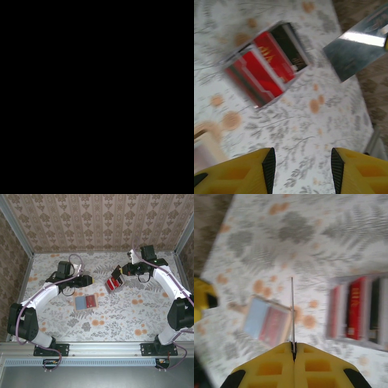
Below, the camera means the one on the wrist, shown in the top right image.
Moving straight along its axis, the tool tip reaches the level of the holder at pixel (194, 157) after 73 mm.
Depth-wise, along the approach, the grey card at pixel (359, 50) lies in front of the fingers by 119 mm.
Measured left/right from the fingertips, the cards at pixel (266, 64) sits 57 mm left.
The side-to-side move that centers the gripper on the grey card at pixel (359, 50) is 67 mm right.
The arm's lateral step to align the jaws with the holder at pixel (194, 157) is 135 mm left.
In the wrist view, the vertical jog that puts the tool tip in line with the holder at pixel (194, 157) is 82 mm down.
